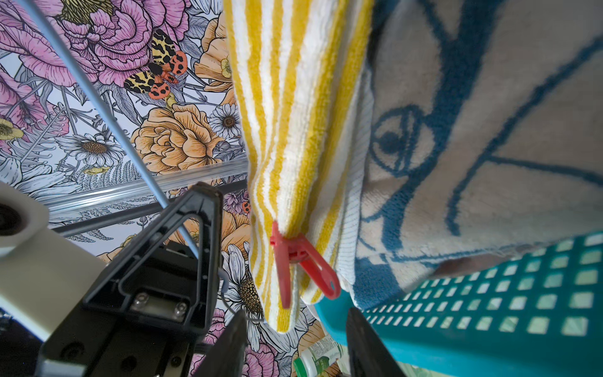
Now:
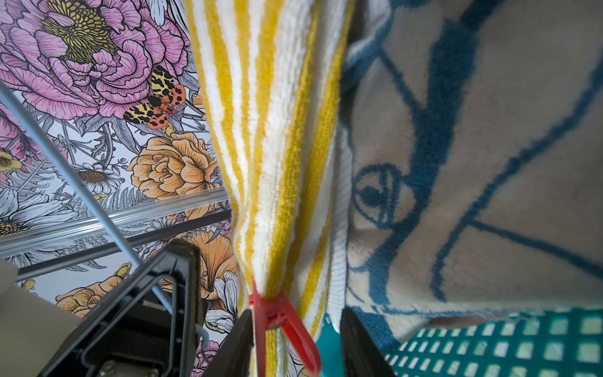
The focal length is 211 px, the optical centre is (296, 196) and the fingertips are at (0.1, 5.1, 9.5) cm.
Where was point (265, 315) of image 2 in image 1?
[287, 251]
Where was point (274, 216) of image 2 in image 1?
[303, 148]
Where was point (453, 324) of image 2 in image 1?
[457, 272]
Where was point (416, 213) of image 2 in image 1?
[434, 156]
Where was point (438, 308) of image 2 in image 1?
[447, 250]
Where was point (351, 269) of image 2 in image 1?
[363, 220]
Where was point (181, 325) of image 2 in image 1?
[207, 263]
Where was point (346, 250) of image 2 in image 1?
[360, 201]
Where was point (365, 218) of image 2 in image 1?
[381, 167]
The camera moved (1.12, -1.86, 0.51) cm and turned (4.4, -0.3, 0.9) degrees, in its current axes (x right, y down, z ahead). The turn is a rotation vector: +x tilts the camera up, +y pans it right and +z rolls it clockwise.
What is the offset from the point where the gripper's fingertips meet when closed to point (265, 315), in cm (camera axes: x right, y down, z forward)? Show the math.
Same point in image 1: (287, 251)
Lens distortion: small, but non-square pixels can throw off triangulation
Depth ≈ 9.3 cm
Right of the camera ≈ -1.3 cm
Down from the camera ≈ 4.9 cm
From the fingertips = (right, down, depth) - fingertips = (-1.3, 4.9, 9.3) - (0.1, 5.1, 9.5) = (-1.4, -0.2, -0.2) cm
Between the fingers? yes
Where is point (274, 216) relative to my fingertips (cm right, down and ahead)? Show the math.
Same point in image 1: (303, 148)
Lens distortion: small, but non-square pixels can throw off triangulation
Depth ≈ 8.7 cm
Right of the camera = (x - centre x) × depth / focal length = (274 - 296) × 8.7 / 211 = -0.9 cm
Down from the camera = (y - centre y) × depth / focal length = (216 - 196) × 8.7 / 211 = 0.8 cm
From the fingertips = (right, down, depth) - fingertips = (-0.9, 0.8, 8.7) - (0.1, 5.1, 9.5) = (-1.0, -4.3, -0.8) cm
Between the fingers? no
